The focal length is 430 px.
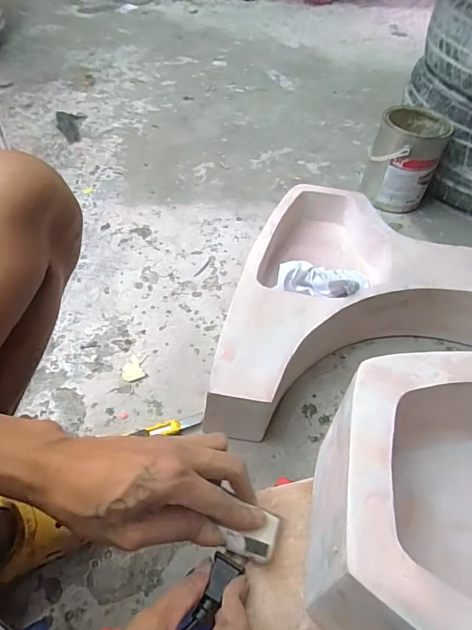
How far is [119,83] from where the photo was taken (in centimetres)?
162.1

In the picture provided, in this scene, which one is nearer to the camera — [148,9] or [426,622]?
[426,622]

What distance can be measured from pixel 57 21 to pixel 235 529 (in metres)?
2.549

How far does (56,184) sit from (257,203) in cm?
78.5

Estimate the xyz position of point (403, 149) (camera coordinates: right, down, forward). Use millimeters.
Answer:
(395, -389, 1019)

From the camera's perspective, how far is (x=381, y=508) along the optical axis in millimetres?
245

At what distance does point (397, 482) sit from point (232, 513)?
0.127 m

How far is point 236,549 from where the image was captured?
1.054 ft

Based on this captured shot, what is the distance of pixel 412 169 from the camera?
41.38 inches

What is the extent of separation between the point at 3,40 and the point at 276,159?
4.292 ft

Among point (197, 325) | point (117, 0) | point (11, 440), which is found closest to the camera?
point (11, 440)

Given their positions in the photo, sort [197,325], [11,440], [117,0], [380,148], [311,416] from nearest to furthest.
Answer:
[11,440] < [311,416] < [197,325] < [380,148] < [117,0]

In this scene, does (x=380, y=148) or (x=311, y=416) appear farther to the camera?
(x=380, y=148)

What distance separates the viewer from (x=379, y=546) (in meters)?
0.233

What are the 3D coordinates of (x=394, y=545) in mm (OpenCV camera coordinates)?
(85, 124, 233)

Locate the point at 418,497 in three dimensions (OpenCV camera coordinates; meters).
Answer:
(0.136, 0.136, 0.323)

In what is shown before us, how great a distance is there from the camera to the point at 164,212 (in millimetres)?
1070

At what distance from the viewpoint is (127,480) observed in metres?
0.282

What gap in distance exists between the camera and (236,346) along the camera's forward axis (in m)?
0.643

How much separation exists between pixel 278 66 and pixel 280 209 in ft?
4.047

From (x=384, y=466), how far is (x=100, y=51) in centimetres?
205.4

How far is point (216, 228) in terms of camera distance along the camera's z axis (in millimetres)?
1054

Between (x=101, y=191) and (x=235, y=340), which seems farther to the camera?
(x=101, y=191)
